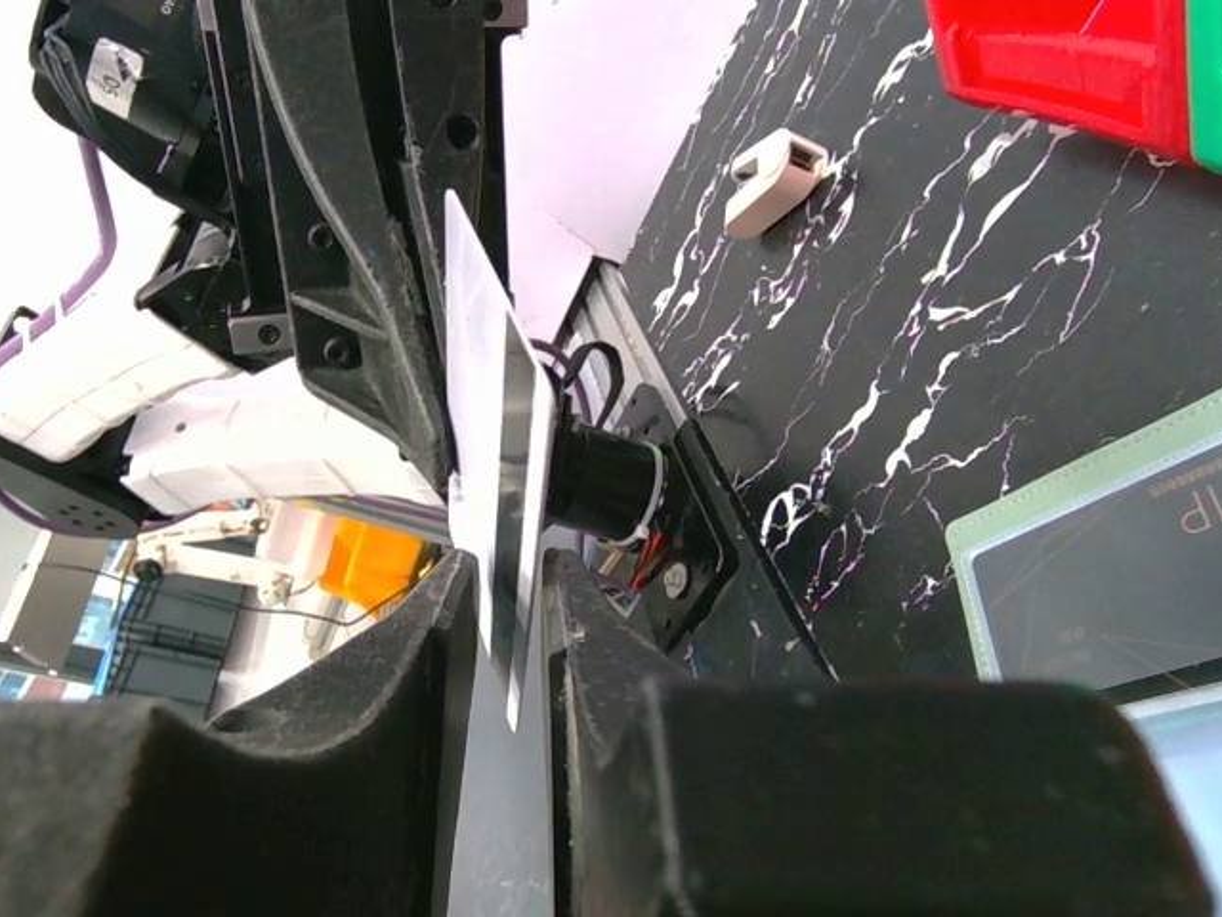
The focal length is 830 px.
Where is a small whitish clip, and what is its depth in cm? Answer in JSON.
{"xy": [778, 176], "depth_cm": 43.1}
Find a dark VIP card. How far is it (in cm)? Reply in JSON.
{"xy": [1186, 554], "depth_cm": 20.3}
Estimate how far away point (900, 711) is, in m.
0.03
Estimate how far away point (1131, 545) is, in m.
0.22
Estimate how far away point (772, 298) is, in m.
0.45
